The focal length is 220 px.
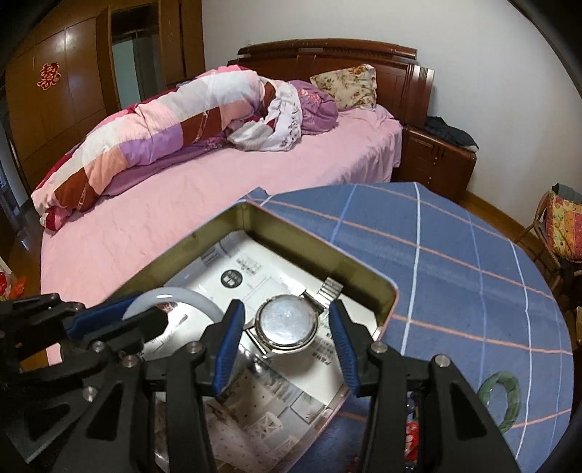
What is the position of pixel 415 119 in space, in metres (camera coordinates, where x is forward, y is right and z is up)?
(1.134, 0.900, 0.880)

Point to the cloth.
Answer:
(455, 262)

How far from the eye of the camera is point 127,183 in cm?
62.4

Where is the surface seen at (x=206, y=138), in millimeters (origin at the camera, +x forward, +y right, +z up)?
(742, -292, 421)

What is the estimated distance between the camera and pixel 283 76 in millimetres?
1522

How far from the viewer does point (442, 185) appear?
1175 mm

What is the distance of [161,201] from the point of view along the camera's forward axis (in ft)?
1.811

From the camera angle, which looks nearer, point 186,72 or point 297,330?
point 297,330

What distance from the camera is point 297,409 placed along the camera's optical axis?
119mm

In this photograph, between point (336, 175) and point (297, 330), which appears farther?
point (336, 175)

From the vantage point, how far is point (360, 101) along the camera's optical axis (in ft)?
3.709

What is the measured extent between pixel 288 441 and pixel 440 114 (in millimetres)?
1976

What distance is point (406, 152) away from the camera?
1228 mm

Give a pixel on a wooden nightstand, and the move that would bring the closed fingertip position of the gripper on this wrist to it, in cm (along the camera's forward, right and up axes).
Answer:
(437, 160), offset (98.2, 99.1, 61.0)

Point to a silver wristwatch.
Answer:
(287, 324)

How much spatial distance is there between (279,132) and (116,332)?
81.4 cm

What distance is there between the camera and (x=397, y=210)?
9.87 inches

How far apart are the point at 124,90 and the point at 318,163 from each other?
3368 mm

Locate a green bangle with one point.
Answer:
[500, 400]

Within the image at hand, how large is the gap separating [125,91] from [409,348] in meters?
3.817

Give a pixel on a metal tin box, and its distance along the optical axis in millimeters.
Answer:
[307, 236], 170 millimeters

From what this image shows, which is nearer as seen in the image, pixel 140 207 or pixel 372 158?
pixel 140 207
